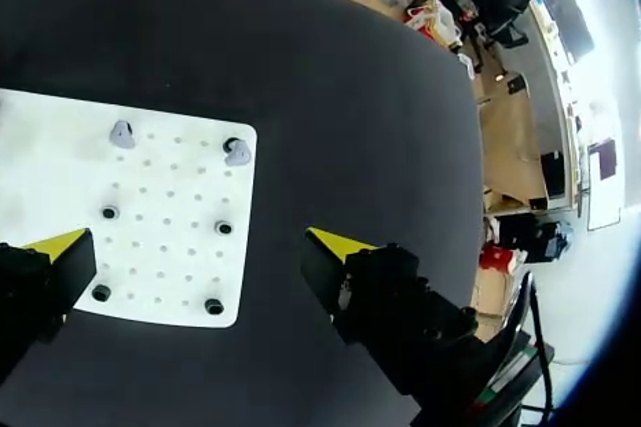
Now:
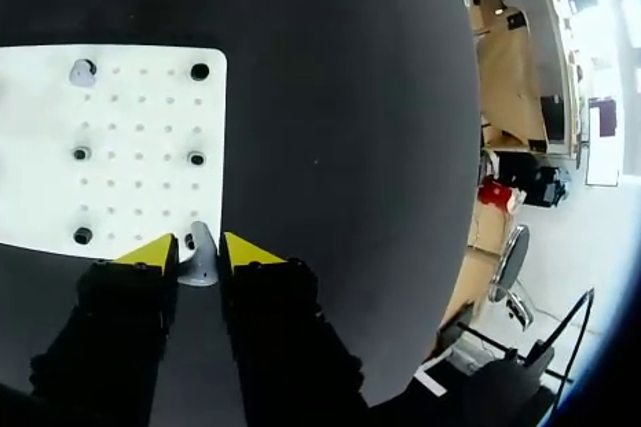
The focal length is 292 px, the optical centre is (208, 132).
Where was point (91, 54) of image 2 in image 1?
[128, 116]
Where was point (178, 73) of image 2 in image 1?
[211, 145]
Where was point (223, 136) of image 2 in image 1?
[250, 208]
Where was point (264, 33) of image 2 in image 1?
[291, 111]
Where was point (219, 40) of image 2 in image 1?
[249, 115]
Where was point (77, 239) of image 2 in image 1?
[96, 296]
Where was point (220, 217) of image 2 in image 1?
[241, 286]
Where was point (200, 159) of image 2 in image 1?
[227, 229]
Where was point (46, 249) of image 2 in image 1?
hidden
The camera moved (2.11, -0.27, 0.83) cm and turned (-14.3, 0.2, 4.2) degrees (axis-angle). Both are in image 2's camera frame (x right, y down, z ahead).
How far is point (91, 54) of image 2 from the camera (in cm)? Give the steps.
Same point in image 1: (128, 116)
Lens distortion: too large to triangulate
Estimated depth ≈ 19.3 cm
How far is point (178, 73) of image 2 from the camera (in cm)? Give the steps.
Same point in image 1: (211, 145)
Lens distortion: small
Without the rotation = (211, 145) rotated by (14.3, -0.2, -4.2) degrees = (208, 71)
Disparity in x = 208 - 178 = 30 px
Pixels from centre = 208 - 208 = 0 px
Depth = (focal length * move right - pixels from centre * move ahead) / disparity = (292 * 2.11 - 0 * 0.83) / 30 = (616.12 - 0) / 30 = 616.12 / 30 = 20.5 cm
